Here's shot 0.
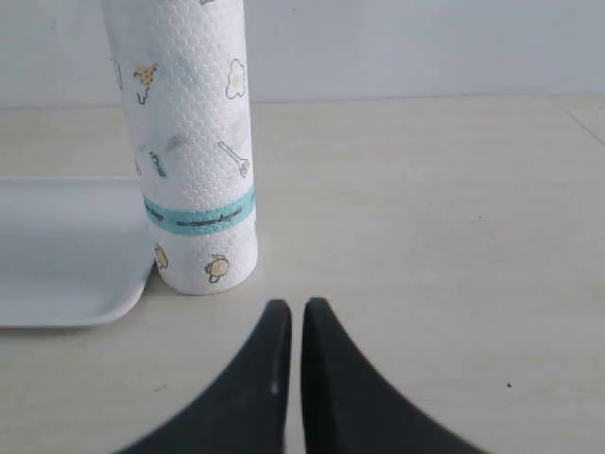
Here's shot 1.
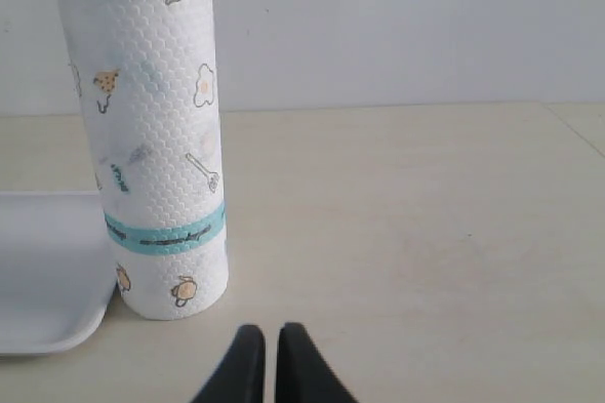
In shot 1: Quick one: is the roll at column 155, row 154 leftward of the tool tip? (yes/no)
yes
